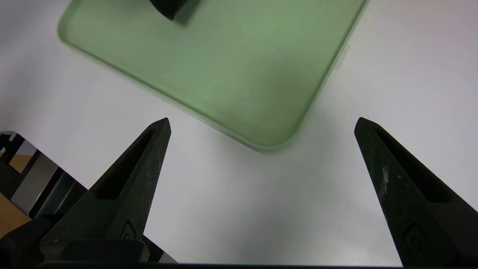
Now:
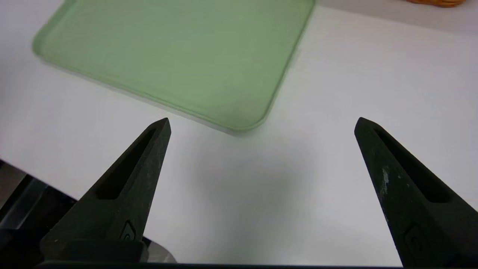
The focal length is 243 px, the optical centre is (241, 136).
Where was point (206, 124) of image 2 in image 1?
[229, 135]
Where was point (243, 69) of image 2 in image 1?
[275, 71]
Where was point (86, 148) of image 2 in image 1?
[110, 149]
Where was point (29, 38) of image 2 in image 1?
[56, 21]
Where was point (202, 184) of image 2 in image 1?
[221, 202]
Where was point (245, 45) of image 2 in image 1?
[280, 40]
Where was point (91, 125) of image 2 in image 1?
[114, 124]
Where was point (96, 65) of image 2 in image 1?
[119, 57]
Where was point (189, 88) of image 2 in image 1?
[213, 90]
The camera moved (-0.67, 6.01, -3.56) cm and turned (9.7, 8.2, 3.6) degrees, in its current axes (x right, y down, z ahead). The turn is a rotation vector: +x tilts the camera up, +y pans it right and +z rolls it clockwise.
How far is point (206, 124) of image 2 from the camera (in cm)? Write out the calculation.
Match in image 1: (229, 135)
Lens distortion: small
Corrected for the turn = (229, 135) rotated by (-9.7, -8.2, -3.6) degrees = (194, 179)
Disparity in y = 179 - 124 = 55 px
Pixels from centre = 179 - 136 = 43 px
Depth = (focal length * move down - pixels from centre * move ahead) / disparity = (243 * 6.01 - 43 * (-3.56)) / 55 = (1460.43 - (-153.08)) / 55 = 1613.51 / 55 = 29.3 cm
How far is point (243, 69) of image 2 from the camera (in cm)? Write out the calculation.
Match in image 1: (275, 71)
Lens distortion: small
Corrected for the turn = (275, 71) rotated by (-9.7, -8.2, -3.6) degrees = (237, 113)
Disparity in y = 113 - 69 = 44 px
Pixels from centre = 113 - 136 = -23 px
Depth = (focal length * move down - pixels from centre * move ahead) / disparity = (243 * 6.01 - (-23) * (-3.56)) / 44 = (1460.43 - 81.88) / 44 = 1378.55 / 44 = 31.3 cm
